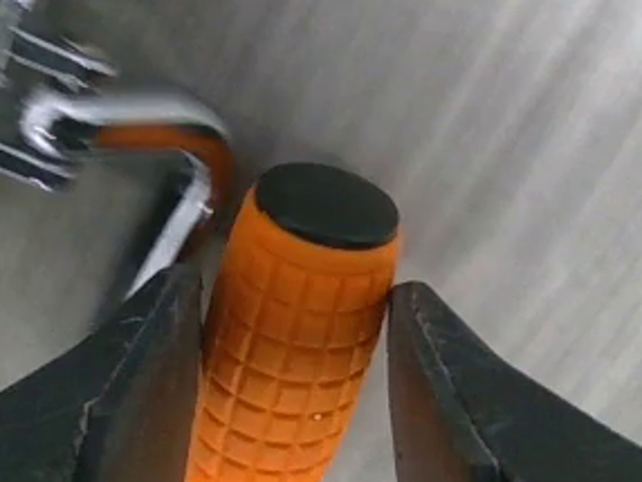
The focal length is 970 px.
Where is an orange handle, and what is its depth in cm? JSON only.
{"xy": [295, 317], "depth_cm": 13.4}
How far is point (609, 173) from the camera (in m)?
0.15
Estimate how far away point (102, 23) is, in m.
0.15
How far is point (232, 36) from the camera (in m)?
0.15
